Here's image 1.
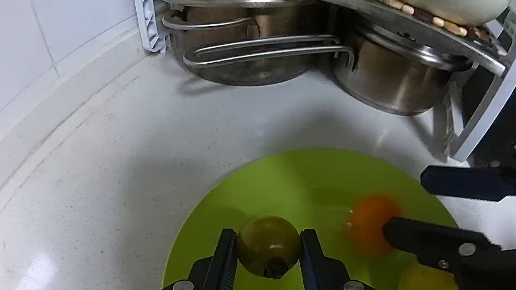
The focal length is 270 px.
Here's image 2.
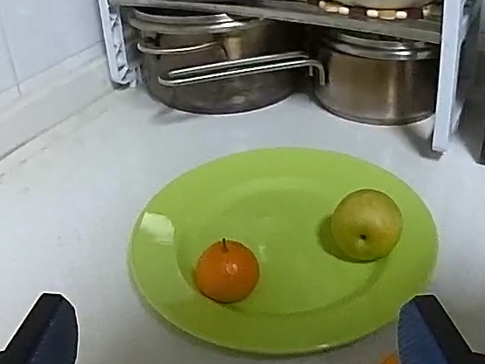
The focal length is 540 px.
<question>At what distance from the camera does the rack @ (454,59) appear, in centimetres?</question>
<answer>around 41.1 cm</answer>
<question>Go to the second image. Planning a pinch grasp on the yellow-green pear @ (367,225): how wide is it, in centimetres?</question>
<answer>around 5.0 cm</answer>
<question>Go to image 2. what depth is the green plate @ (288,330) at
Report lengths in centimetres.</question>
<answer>around 31.2 cm</answer>
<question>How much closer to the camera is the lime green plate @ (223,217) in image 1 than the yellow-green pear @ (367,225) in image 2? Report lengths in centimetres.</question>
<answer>16.9 cm</answer>
